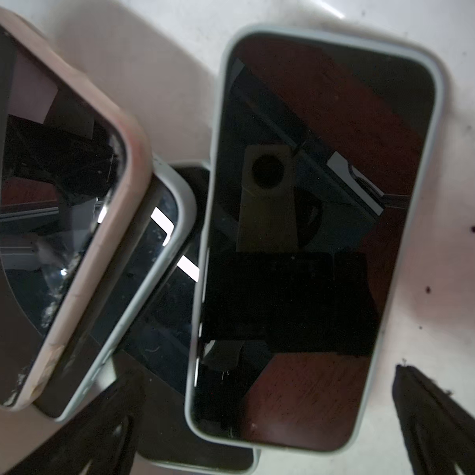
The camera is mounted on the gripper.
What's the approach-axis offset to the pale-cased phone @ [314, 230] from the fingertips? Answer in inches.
Close to 1.1 inches.
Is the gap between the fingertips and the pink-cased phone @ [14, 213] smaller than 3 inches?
No
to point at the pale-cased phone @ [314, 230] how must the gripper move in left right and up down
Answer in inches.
Shift it 0.7 inches right and 1.7 inches up.
